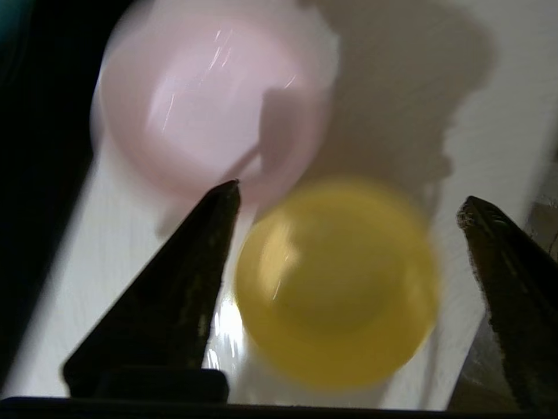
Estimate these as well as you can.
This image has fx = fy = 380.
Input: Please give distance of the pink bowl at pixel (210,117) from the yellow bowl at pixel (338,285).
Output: 0.150 m.
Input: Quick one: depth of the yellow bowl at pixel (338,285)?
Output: 0.267 m.
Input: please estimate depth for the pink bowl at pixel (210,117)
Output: 0.271 m.
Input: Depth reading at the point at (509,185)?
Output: 0.269 m.
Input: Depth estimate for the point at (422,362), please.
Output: 0.275 m.
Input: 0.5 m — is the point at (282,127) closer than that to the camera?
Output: Yes.
